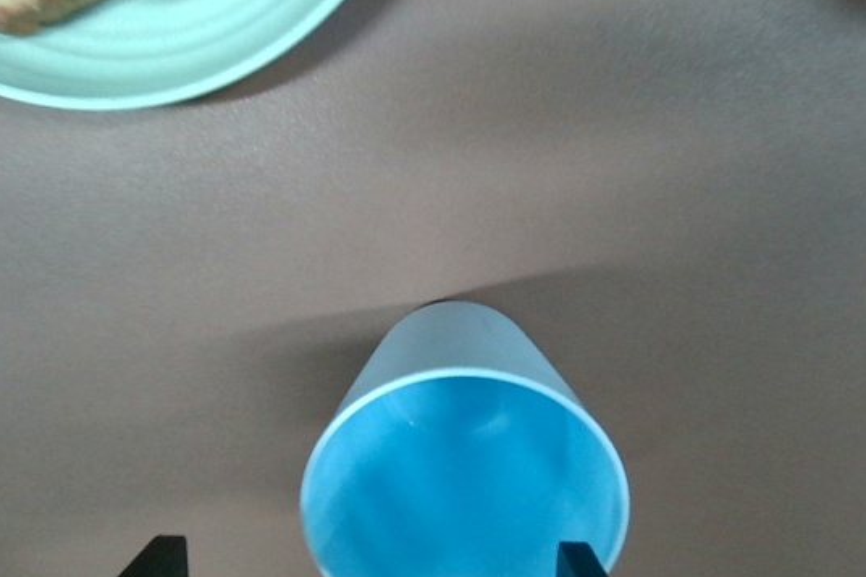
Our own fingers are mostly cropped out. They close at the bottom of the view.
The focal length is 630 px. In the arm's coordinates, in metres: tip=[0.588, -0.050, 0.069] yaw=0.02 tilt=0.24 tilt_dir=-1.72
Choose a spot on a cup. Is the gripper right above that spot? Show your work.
Cup: at (459, 461)
Where the gripper would land: (373, 568)
Error right in the picture ≈ 0.025 m
Error up in the picture ≈ -0.002 m
Picture right, in the arm's axes = (cos(yaw), sin(yaw)) = (cos(0.02), sin(0.02)) = (1.000, 0.020)
Picture up, in the arm's axes = (-sin(yaw), cos(yaw)) = (-0.020, 1.000)
Move = error right · picture right + error up · picture up = 0.025 · (1.000, 0.020) + (-0.002) · (-0.020, 1.000) = (0.025, -0.002) m
Target = tip + move = (0.588, -0.050) + (0.025, -0.002) = (0.613, -0.052) m
Distance to move = √(0.025² + (-0.002)²) = 0.025 m
Lined up (within 0.02 m)? 0.025 ≥ 0.02, so no
